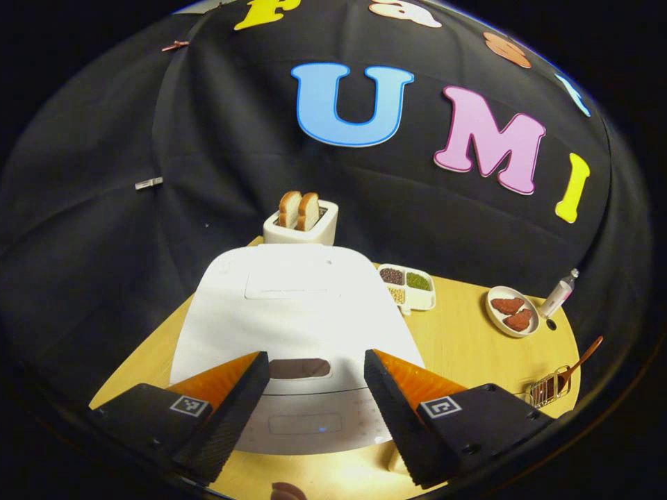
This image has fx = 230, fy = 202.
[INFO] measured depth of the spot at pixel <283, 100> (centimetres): 47.4
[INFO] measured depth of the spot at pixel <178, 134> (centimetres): 52.2
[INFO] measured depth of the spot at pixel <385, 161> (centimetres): 54.0
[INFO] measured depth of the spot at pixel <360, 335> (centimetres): 20.9
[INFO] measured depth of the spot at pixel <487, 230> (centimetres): 58.0
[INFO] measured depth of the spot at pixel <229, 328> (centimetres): 19.7
